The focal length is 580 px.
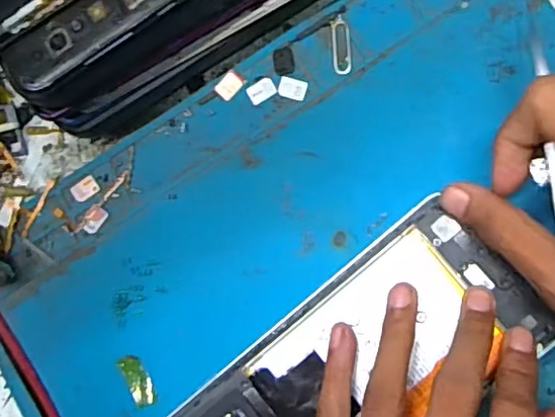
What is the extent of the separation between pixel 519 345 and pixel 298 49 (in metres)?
0.160

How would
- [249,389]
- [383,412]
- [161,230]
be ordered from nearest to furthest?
[383,412] → [249,389] → [161,230]

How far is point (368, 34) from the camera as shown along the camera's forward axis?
264 mm

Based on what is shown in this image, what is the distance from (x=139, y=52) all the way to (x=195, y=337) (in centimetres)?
12.5

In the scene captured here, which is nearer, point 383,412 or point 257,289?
point 383,412

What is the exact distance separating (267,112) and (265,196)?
0.039m

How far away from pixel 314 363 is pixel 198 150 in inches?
4.38

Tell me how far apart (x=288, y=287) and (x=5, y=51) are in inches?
5.66

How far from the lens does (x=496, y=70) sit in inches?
9.87

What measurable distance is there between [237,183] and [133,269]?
0.063 metres

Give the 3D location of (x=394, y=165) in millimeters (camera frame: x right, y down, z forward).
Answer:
(52, -19, 255)

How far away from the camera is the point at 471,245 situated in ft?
0.769

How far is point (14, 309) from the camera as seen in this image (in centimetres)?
28.1

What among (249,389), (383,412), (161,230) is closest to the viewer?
(383,412)

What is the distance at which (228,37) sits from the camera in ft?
0.812

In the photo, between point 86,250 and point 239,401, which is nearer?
point 239,401

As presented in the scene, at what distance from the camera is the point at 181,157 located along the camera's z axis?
27.5 centimetres

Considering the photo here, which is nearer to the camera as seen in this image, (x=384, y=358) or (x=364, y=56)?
(x=384, y=358)

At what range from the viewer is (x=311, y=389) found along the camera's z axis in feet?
0.789

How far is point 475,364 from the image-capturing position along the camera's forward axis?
20.1cm

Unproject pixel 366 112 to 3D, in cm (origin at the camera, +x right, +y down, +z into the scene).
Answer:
(4.0, -4.3, 26.1)

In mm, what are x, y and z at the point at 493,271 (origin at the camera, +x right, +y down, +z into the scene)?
(89, 26, 231)

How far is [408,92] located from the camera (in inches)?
10.18
